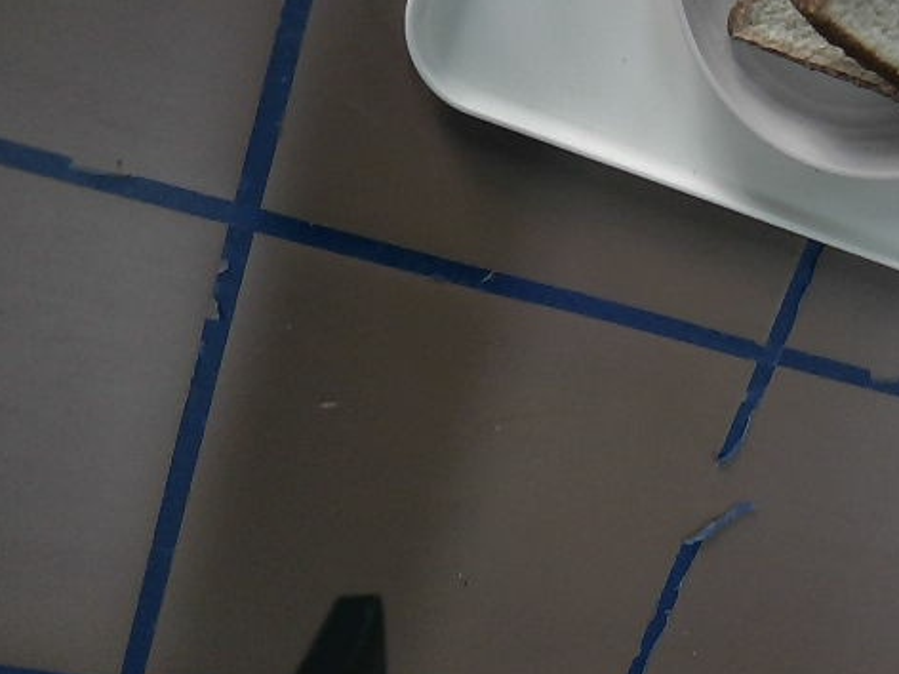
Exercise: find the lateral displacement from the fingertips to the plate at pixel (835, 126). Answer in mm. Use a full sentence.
The arm's lateral step to align the jaws with the plate at pixel (835, 126) is 104 millimeters right.
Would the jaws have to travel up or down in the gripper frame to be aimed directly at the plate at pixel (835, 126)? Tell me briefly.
Go up.
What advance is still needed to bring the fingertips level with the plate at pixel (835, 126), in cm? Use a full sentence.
The forward distance from the fingertips along the gripper's axis to the plate at pixel (835, 126) is 24.9 centimeters.
